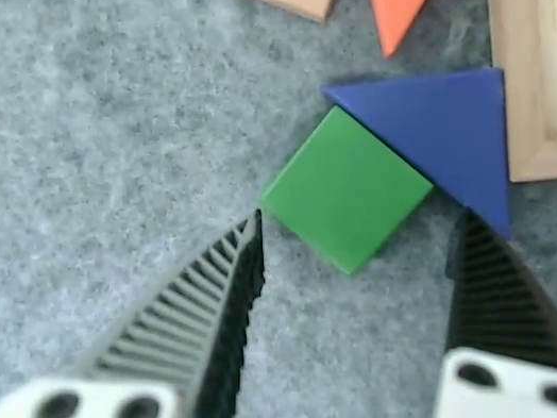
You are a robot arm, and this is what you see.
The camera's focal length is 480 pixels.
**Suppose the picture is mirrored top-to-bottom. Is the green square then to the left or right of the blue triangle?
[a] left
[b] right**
a

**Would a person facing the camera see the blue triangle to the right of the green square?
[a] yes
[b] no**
b

